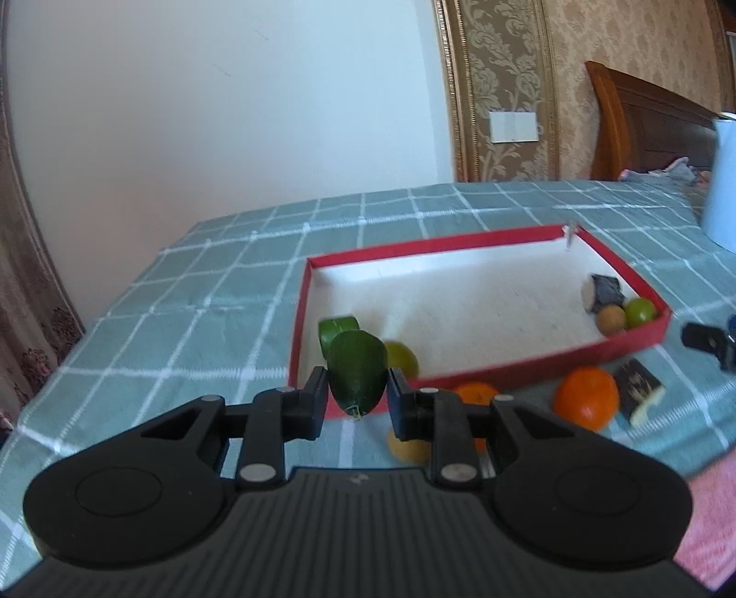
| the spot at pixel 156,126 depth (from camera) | 69 centimetres |
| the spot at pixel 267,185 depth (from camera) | 84 centimetres |
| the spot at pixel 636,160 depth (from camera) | 88 centimetres |
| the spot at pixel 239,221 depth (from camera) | 66 centimetres |
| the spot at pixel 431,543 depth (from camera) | 4 centimetres |
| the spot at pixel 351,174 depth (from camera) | 88 centimetres |
